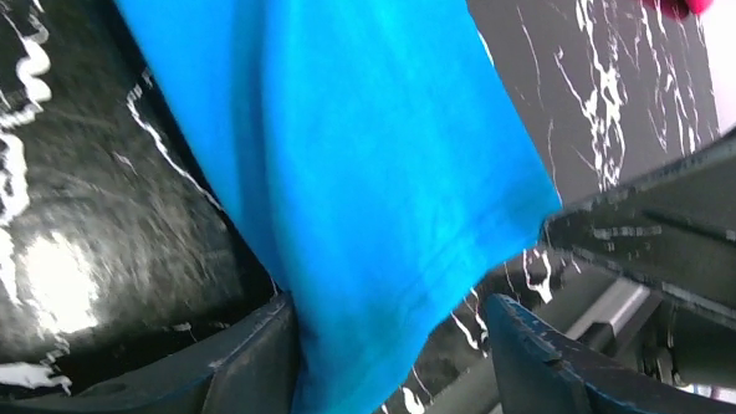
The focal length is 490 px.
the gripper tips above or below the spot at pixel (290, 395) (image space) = above
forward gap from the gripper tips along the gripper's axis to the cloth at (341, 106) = 0.051 m
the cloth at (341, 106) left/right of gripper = left
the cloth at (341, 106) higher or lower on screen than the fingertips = higher
